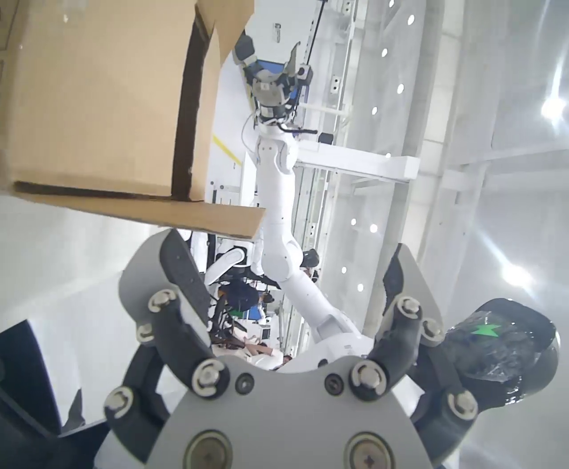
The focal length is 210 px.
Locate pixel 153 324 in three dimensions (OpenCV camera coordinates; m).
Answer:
(-0.047, 0.031, 0.070)

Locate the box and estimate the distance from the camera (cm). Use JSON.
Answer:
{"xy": [98, 98], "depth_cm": 13.1}

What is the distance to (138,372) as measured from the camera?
71mm

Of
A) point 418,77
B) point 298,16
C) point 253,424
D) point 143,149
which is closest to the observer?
point 253,424

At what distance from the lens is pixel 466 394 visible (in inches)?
2.38

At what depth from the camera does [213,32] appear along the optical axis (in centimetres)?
27.6

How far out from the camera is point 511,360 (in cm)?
33.1

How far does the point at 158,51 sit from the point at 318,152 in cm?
547.4

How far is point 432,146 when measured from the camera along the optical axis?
4.805 meters

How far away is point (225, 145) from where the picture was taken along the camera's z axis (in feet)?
11.146

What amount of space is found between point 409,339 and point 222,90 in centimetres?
351.5

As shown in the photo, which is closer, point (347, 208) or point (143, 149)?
point (143, 149)

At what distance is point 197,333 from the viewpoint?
77 millimetres

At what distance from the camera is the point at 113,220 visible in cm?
39.2

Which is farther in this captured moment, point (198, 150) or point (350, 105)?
point (350, 105)

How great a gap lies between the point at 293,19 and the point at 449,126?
423.5 cm

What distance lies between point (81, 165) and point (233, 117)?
4069mm

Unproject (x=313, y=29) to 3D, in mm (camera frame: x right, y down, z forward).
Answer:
(304, -2733, 2671)
